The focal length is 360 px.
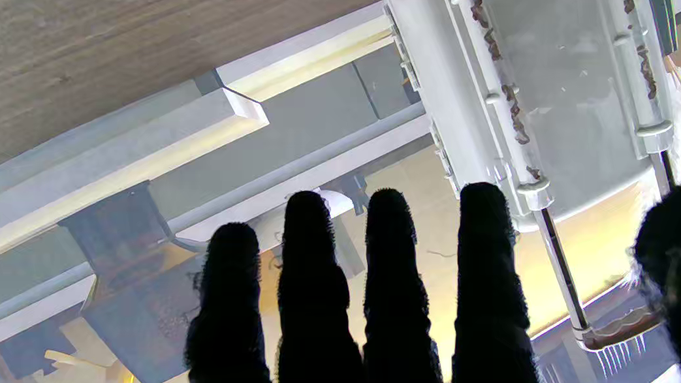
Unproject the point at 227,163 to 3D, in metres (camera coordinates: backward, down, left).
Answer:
(-0.510, -0.039, 0.156)

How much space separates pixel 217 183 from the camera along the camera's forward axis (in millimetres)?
503

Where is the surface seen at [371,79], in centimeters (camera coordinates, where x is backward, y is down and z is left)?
(-54.2, -16.9, -4.8)

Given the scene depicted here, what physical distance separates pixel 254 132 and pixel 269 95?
0.181 ft

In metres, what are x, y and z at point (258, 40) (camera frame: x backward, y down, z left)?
(-0.440, -0.180, 0.097)

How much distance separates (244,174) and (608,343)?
1.529 feet

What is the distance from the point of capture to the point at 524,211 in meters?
0.291

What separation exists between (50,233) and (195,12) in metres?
0.344

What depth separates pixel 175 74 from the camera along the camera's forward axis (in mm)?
423

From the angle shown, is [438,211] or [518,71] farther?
[438,211]

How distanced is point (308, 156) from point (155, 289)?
0.873 feet

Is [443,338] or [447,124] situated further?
[443,338]

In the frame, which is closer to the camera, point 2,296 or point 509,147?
point 509,147

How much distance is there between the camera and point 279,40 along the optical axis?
472mm

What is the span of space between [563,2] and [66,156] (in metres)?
0.553

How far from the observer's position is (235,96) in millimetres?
503

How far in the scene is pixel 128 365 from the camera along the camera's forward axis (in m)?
0.467

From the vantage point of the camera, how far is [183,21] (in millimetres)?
304

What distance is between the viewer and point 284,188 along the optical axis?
518 millimetres

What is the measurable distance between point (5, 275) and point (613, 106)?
0.674 metres

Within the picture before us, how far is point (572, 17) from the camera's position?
10.72 inches
